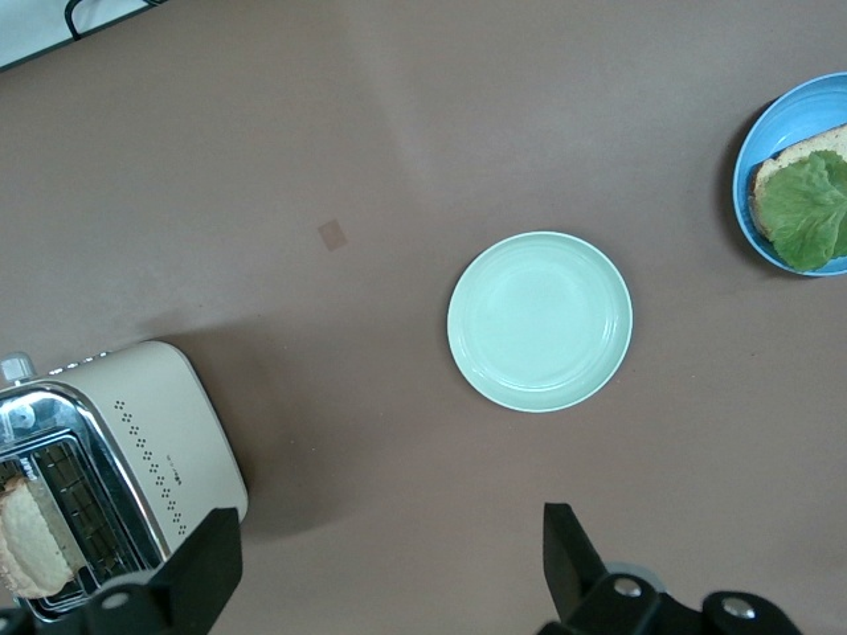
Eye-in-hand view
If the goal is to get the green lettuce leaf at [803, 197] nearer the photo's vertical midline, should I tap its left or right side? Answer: Right
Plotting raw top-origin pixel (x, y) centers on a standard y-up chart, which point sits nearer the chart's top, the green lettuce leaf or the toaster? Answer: The toaster
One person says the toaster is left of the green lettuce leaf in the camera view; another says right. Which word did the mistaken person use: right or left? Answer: Right
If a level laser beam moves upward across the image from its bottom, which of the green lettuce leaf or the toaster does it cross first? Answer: The toaster
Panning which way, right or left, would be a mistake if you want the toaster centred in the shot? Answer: Right
